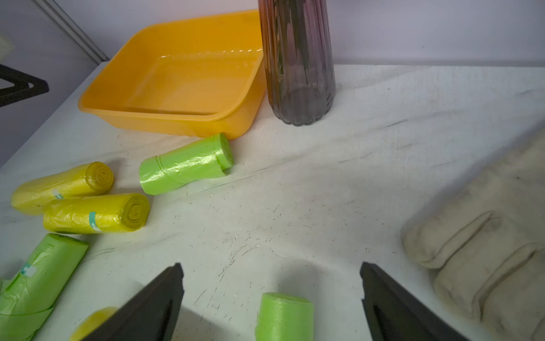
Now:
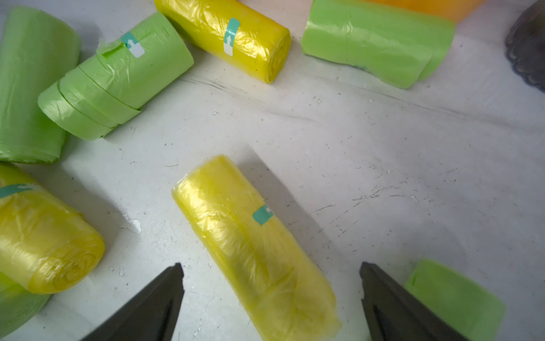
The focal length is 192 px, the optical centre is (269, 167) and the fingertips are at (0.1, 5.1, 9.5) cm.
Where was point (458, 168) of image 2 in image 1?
[279, 204]
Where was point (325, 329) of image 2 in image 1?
out of view
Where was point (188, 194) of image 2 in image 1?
out of view
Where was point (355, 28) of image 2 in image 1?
[166, 170]
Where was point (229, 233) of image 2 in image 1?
out of view
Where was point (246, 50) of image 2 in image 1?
[104, 224]
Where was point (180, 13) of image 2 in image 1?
[61, 226]
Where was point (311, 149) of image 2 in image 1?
[181, 255]
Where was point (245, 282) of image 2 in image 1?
out of view
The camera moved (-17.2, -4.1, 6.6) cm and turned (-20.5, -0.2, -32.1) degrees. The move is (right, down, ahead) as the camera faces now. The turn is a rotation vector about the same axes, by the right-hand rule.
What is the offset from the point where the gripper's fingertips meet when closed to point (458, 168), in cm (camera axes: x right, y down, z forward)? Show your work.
In image 1: (279, 204)
Lens distortion: small
Without the rotation = (279, 204) rotated by (20.5, 0.2, 32.1) degrees = (277, 138)
Parallax in x = 277 - 458 = -181 px
Pixels from centre = 277 - 269 = 8 px
Depth = (focal length * move right - pixels from centre * move ahead) / parallax = (192 * (-17.2) - 8 * 6.6) / (-181) = (-3302.4 - 52.8) / (-181) = -3355.2 / (-181) = 18.5 cm
Right of the camera = (x - centre x) * depth / focal length = (458 - 269) * 18.5 / 192 = 18.2 cm
Down from the camera = (y - centre y) * depth / focal length = (168 - 167) * 18.5 / 192 = 0.1 cm
Offset = (right, down, depth) - fingertips = (18.2, 0.1, 18.5) - (0.1, 5.1, 9.5) = (18.1, -5.0, 9.0) cm
Is that point where the fingertips would close? no
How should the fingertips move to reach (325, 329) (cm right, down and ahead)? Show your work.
In image 1: out of view, so can't triangulate
Depth ≈ 12.2 cm
Right of the camera ≈ 3.6 cm
Down from the camera ≈ 9.6 cm
Offset = (right, down, depth) - fingertips = (3.6, 9.6, 12.2) - (0.1, 5.1, 9.5) = (3.5, 4.5, 2.7) cm
Is that point where the fingertips would close? no
